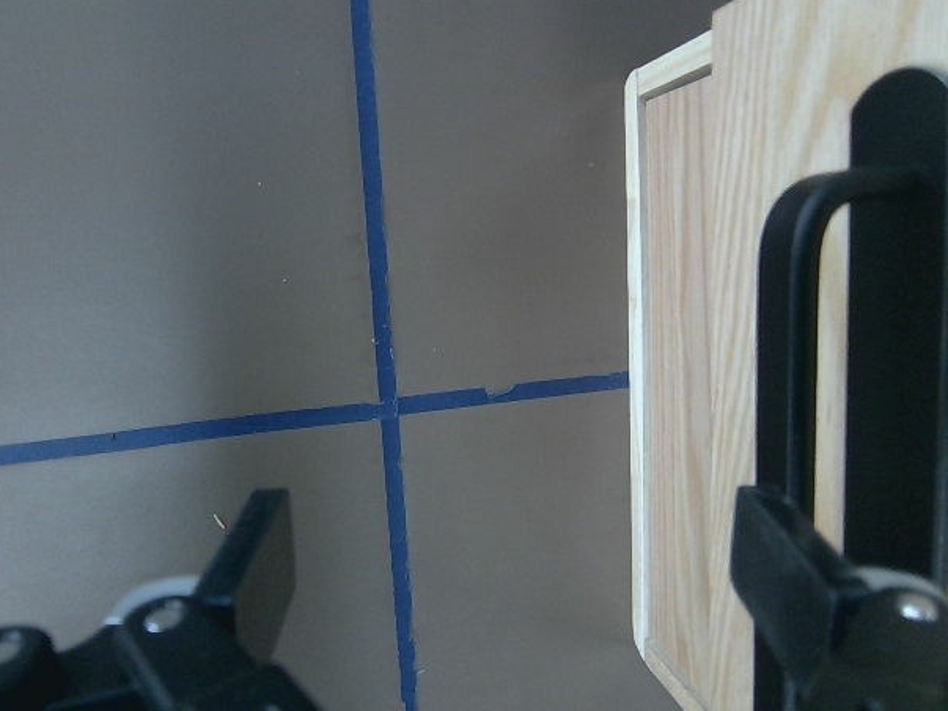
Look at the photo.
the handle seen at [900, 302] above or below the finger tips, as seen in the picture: Above.
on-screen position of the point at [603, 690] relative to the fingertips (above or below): Below.
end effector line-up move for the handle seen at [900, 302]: 94 mm right, then 41 mm up.
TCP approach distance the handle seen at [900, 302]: 28 mm.
